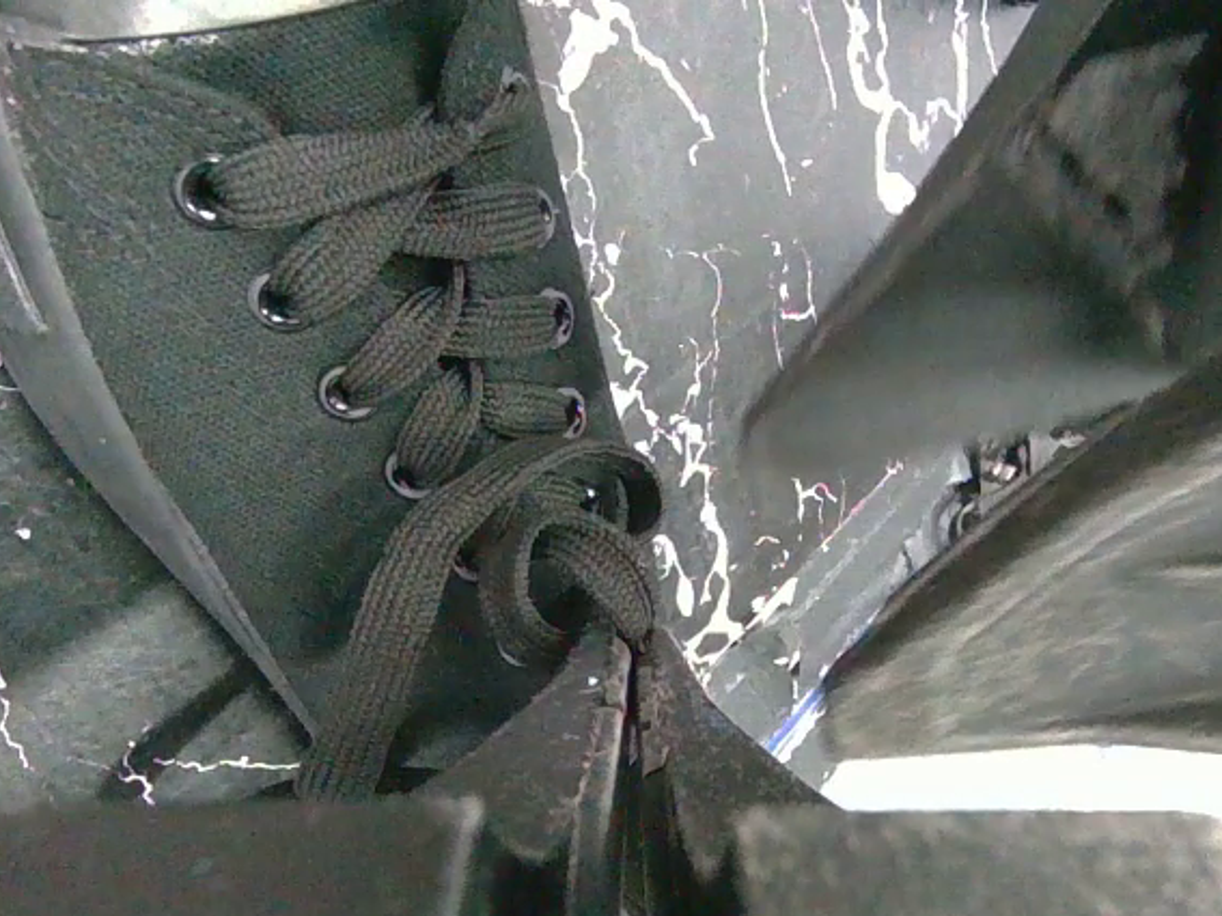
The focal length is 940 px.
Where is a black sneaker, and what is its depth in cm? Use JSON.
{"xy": [240, 195], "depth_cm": 11.6}
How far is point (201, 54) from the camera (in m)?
0.109
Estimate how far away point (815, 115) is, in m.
0.263
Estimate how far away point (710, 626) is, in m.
0.305
